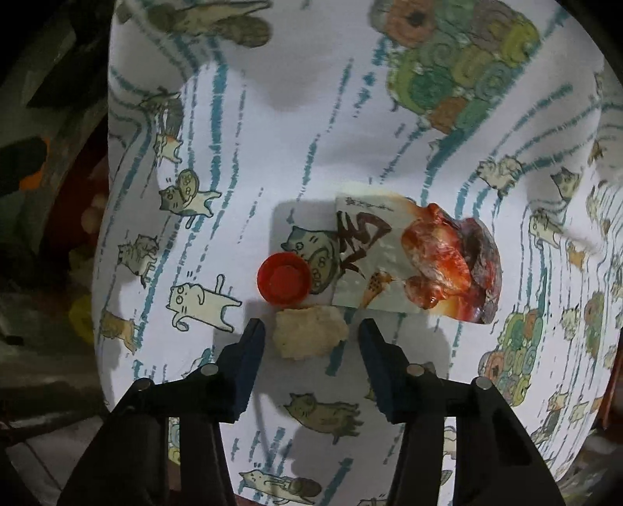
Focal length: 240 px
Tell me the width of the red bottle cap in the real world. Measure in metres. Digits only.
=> 0.030
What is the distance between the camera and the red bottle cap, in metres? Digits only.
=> 0.132
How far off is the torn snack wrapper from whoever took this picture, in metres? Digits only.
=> 0.116
